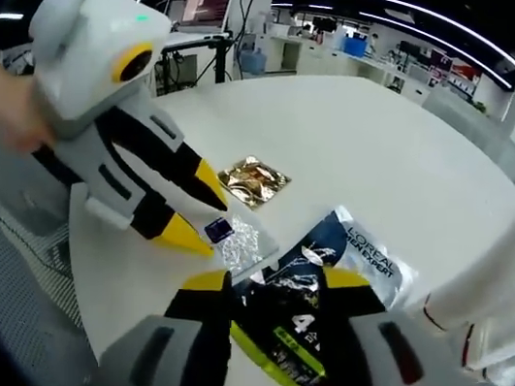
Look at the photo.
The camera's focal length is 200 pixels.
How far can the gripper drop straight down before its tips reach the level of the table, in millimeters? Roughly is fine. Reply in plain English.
The tips are 34 mm up.

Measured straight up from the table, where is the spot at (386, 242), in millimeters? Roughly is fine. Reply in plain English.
It's 0 mm up.

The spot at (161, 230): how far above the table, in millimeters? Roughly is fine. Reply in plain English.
Its height is 53 mm.

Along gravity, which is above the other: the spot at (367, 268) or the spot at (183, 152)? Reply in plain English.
It's the spot at (183, 152).

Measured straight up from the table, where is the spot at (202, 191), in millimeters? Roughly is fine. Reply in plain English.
It's 35 mm up.

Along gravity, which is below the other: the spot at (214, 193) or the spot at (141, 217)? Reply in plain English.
The spot at (214, 193) is lower.

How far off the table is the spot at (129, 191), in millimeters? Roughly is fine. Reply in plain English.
Its height is 74 mm.

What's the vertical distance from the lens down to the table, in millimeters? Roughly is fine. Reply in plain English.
The camera is at 159 mm.

